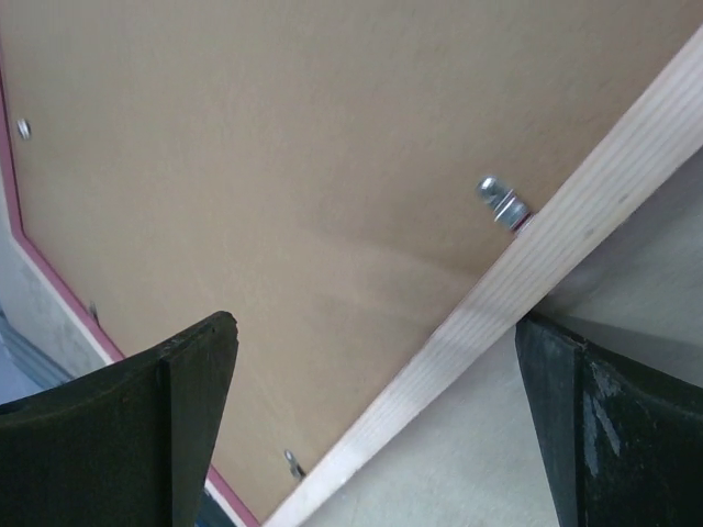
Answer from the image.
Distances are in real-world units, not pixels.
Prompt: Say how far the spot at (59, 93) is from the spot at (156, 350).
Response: 10.1 inches

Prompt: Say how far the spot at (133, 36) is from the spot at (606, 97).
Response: 8.1 inches

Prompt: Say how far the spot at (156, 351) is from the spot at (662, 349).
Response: 5.1 inches

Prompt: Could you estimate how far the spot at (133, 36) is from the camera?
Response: 8.8 inches

